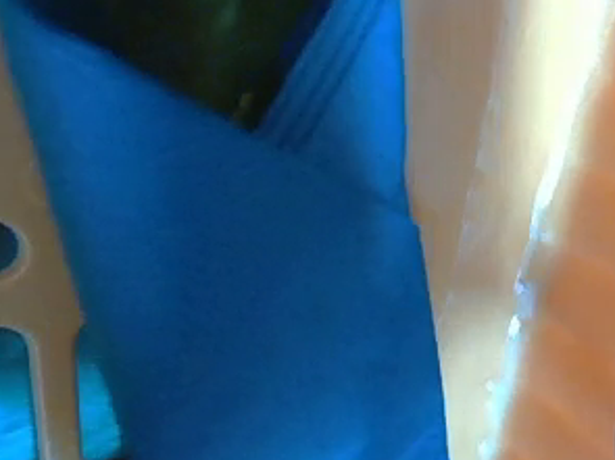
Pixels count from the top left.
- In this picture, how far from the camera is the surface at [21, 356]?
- Looks like 13.2 cm.
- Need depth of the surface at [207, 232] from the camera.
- Looks like 11.2 cm.
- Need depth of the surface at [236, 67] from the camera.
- About 12.1 cm from the camera.
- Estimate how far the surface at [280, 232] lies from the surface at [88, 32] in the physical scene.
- Straight line: 3.5 cm.
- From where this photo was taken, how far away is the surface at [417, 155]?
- Close to 14.7 cm.
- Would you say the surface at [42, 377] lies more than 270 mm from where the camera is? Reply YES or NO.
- NO
